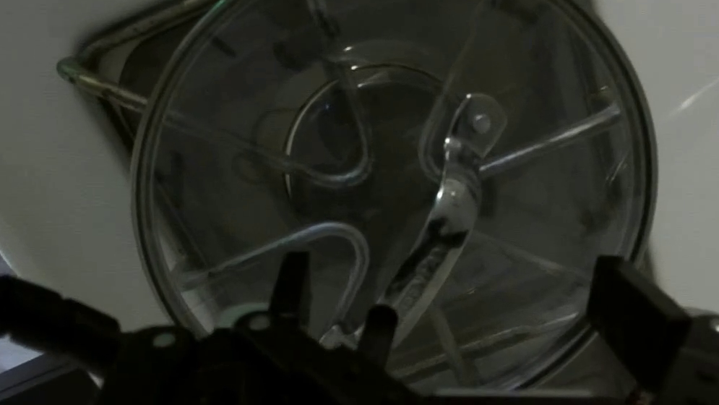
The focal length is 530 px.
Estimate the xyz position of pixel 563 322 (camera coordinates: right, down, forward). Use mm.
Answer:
(109, 64, 283)

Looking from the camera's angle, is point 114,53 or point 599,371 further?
point 599,371

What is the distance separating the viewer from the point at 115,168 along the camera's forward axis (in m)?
0.244

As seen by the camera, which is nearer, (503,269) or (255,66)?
(255,66)

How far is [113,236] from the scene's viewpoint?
0.829 feet

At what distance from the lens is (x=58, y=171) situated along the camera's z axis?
0.241 m

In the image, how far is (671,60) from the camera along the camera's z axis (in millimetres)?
247

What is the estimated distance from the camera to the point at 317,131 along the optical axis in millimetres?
247

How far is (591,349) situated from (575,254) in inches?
2.58

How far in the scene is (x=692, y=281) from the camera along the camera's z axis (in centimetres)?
28.7

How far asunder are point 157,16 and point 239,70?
39 mm

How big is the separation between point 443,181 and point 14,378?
51.3cm

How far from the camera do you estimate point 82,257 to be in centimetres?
25.3

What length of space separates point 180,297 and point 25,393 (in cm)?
35.9

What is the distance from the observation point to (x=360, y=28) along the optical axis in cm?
23.4

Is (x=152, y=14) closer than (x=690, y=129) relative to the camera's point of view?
Yes

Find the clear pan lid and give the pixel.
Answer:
(390, 174)

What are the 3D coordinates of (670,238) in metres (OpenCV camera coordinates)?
(0.161, 0.019, 0.277)
